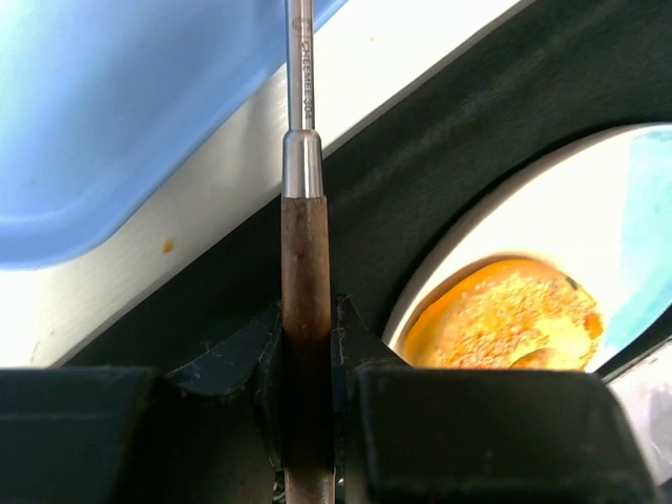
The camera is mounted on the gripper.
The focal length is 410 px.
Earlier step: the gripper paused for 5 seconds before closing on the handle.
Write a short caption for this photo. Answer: A gripper holds a long-handled tool above a dark surface, near a blue item and a dish with orange food on it.
I want the depth gap: how far behind the spot at column 305, row 263 is the surface at column 626, row 100? Answer: 5 cm
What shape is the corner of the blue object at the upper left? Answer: Rounded
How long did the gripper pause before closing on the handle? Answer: It paused for 5 seconds.
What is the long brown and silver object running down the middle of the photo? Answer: It is a utensil or tool with a brown handle and a metal shaft, held by the gripper.
